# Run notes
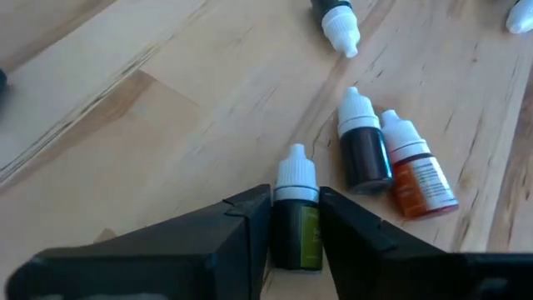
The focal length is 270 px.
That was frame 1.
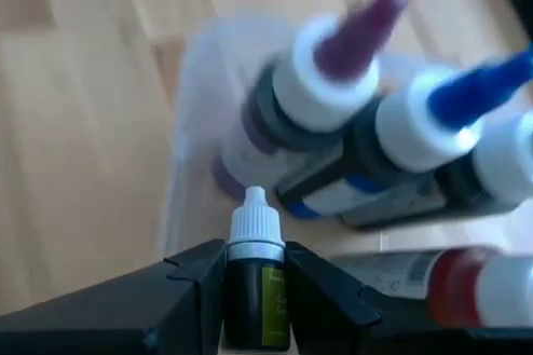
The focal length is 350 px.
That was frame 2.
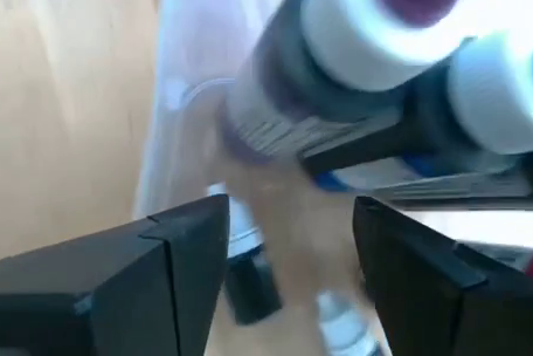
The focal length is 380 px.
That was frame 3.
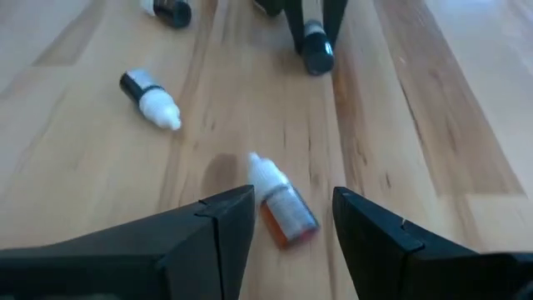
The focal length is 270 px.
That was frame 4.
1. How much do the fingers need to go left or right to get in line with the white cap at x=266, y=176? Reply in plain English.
Relative to the jaws, the side-to-side position of the white cap at x=266, y=176 is 0.5 inches left.
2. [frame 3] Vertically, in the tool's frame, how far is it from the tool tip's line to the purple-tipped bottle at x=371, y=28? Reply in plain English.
Aligning the fingers with the purple-tipped bottle at x=371, y=28, as seen in the wrist camera, takes a vertical move of 2.0 inches up.
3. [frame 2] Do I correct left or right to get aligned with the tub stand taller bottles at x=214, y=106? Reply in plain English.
To reach the tub stand taller bottles at x=214, y=106, the hand has to go left.
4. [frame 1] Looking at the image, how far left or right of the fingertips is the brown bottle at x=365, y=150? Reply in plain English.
Centering the tool tip on the brown bottle at x=365, y=150 calls for a sideways translation of 1.0 inches right.
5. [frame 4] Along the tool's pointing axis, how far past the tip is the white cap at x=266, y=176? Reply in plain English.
The along-axis distance from the fingertips to the white cap at x=266, y=176 works out to 0.7 inches.
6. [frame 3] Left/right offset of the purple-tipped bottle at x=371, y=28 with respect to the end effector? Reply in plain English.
The side offset from the fingertips to the purple-tipped bottle at x=371, y=28 works out to 0.3 inches right.
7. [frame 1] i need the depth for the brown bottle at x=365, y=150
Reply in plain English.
Seen from the camera, the brown bottle at x=365, y=150 lies at a depth of 4.0 inches.
